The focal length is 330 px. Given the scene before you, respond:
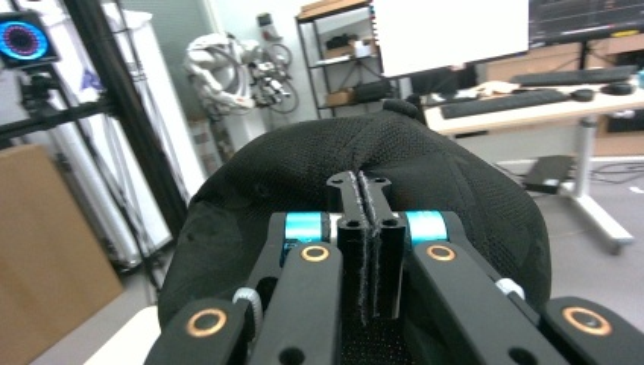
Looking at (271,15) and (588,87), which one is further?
(271,15)

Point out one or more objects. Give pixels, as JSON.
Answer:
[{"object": "black cap", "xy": [319, 183]}]

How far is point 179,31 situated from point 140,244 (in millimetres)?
1994

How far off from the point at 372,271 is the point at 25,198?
1.893 m

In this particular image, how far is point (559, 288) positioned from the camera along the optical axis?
120.0cm

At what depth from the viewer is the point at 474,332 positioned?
50 millimetres

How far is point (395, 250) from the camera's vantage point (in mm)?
82

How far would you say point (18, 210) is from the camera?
1425mm

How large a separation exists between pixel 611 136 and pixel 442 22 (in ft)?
4.386

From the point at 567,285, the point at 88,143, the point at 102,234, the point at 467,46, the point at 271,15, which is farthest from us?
the point at 271,15

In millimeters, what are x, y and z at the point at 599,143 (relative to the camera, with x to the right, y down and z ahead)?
(1647, -228, 1944)

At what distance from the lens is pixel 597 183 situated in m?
1.755

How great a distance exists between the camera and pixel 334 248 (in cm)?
7.2

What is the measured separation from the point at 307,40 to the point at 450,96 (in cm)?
185.9

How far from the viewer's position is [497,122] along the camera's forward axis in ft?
3.895

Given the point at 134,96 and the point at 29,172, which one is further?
the point at 29,172

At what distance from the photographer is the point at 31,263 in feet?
4.784

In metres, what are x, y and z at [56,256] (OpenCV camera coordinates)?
(-1.244, 0.348, 1.538)
